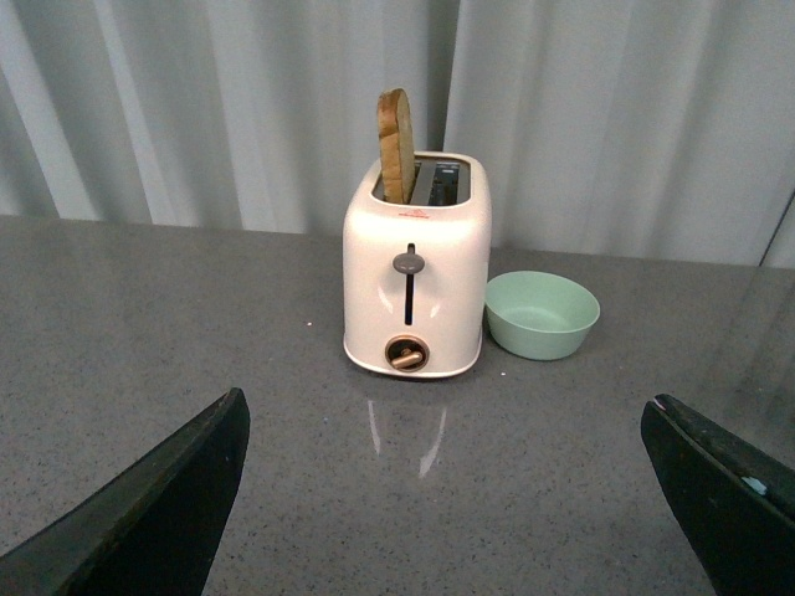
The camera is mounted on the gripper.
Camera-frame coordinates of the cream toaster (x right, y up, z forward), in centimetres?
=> 1.4, 3.6, 37.4
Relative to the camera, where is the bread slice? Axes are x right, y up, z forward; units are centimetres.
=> -0.1, 13.7, 41.1
